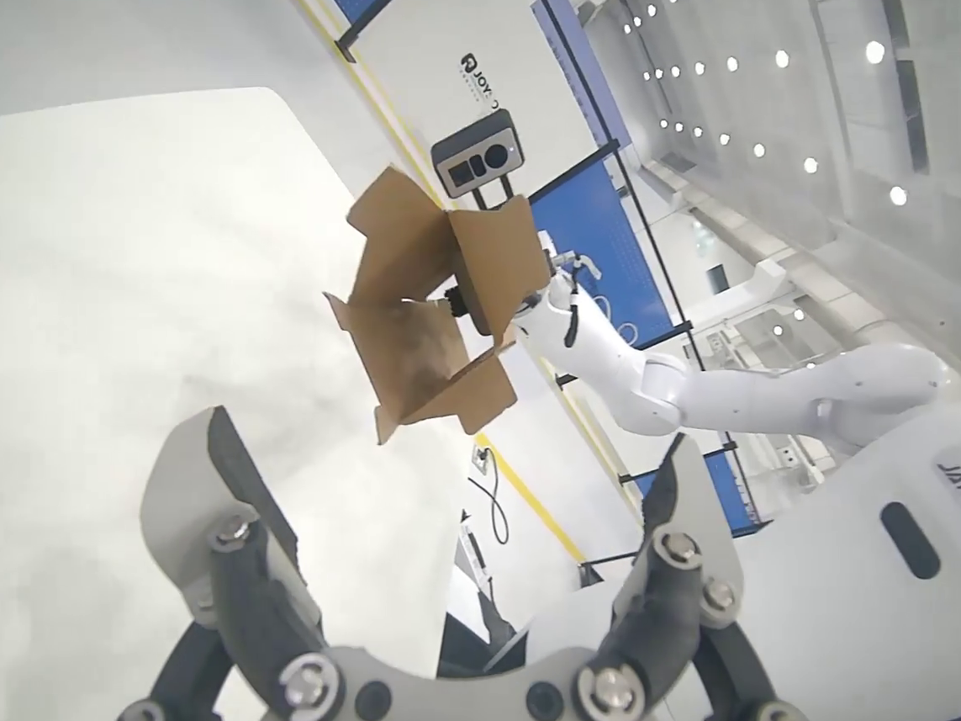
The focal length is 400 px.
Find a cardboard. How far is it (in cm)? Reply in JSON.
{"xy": [411, 347], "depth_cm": 25.5}
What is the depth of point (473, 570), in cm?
145.2
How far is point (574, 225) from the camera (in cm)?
280.8
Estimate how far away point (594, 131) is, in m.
2.474
